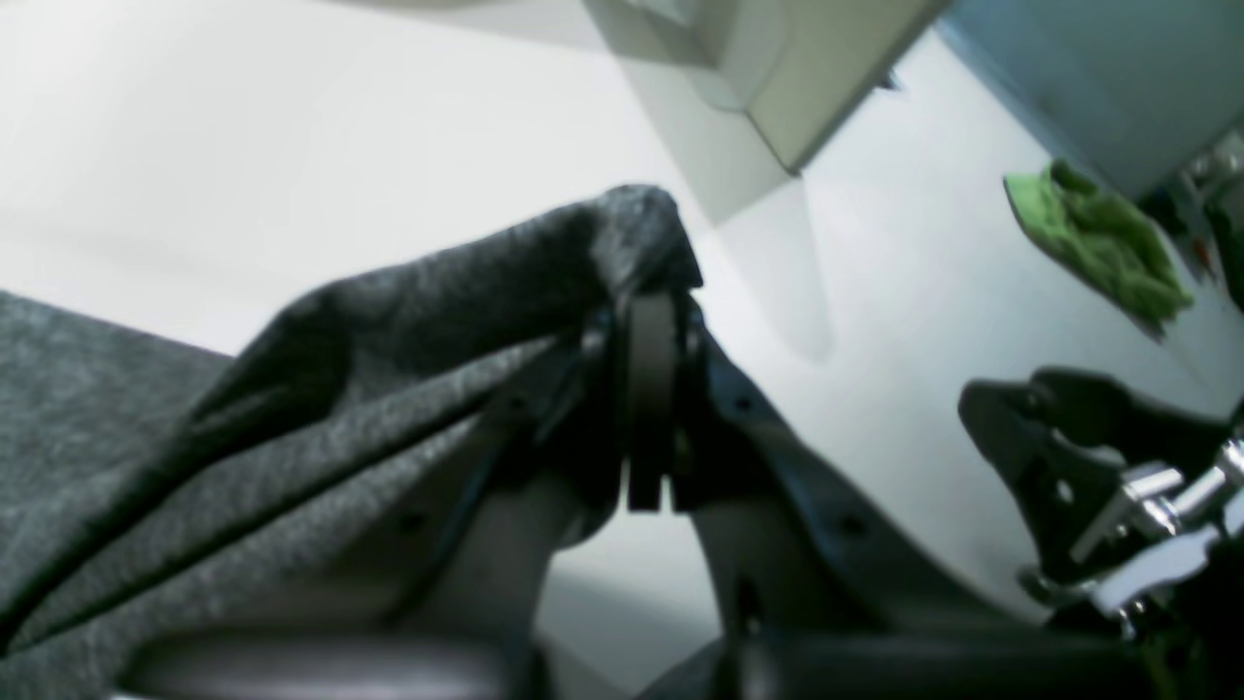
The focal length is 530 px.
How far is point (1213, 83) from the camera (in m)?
0.879
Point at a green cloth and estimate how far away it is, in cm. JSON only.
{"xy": [1098, 242], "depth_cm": 71.3}
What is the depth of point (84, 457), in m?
0.220
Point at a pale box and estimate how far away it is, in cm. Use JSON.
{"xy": [777, 68], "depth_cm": 54.2}
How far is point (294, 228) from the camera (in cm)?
31.1
